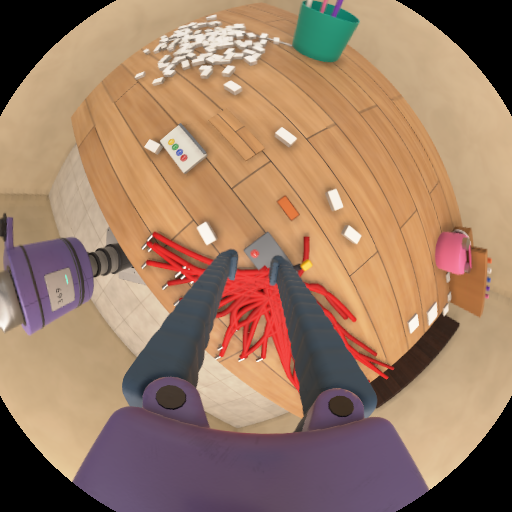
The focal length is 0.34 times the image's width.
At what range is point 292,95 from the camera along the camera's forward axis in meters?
0.348

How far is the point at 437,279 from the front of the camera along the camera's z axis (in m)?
0.452

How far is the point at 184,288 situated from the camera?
0.442 meters

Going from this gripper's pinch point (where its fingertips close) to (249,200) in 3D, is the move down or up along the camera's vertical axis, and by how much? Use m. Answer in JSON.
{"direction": "up", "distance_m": 0.151}

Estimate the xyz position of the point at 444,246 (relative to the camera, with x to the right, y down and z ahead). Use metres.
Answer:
(0.703, -0.035, 0.382)

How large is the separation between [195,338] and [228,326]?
0.408 m

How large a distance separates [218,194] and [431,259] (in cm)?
78.5

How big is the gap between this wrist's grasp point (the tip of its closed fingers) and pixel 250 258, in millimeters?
115

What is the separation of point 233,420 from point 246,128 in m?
2.736

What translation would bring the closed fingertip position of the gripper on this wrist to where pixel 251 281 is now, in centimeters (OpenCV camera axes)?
(-0.7, 4.3, 12.0)

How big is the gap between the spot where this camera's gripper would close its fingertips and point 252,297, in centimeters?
15.8

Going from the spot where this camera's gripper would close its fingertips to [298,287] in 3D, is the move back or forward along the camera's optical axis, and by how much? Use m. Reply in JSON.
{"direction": "back", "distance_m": 0.133}

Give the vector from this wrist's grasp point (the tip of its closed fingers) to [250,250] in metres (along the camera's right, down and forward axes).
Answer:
(-0.009, -0.031, 0.110)

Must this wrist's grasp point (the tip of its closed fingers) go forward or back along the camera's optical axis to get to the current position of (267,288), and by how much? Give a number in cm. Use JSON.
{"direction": "forward", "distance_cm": 12.5}

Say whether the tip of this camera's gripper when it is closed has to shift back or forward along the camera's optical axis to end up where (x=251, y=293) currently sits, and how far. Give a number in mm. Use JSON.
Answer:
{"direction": "forward", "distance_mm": 126}

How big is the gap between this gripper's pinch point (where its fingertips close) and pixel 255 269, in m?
0.123

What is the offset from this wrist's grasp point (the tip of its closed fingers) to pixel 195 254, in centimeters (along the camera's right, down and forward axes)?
(-14.4, -2.2, 11.0)

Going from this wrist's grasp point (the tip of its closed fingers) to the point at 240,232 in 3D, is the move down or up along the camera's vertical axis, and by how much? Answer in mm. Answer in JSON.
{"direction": "up", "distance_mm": 75}

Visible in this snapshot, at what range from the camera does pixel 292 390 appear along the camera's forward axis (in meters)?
0.519

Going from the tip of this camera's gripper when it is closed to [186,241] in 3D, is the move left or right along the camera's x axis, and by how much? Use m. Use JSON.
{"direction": "left", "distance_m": 0.172}
